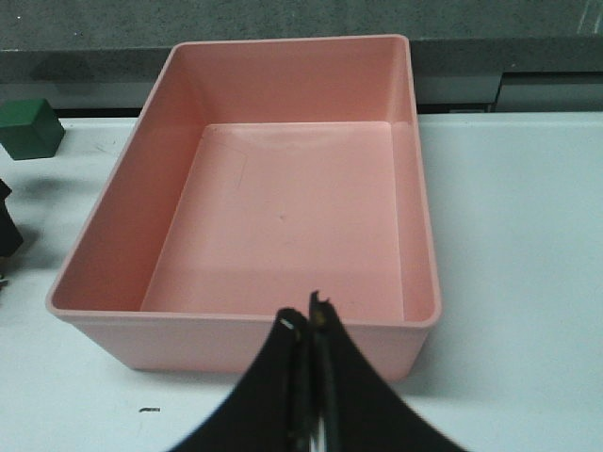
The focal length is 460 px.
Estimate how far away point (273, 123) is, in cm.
54.1
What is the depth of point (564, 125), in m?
0.502
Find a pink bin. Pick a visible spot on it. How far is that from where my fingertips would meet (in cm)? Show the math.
Where the fingertips would meet: at (310, 342), depth ≈ 11.7 cm
Pink bin: at (267, 184), depth ≈ 47.7 cm
Forward = object depth − fingertip depth = 47.7 − 11.7 = 36.0 cm
Right of the fingertips ≈ -3.5 cm
Down from the fingertips ≈ -6.4 cm
Distance = √(forward² + right² + down²) = √(36.0² + (-3.5)² + (-6.4)²) = 36.7 cm
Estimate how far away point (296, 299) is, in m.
0.385
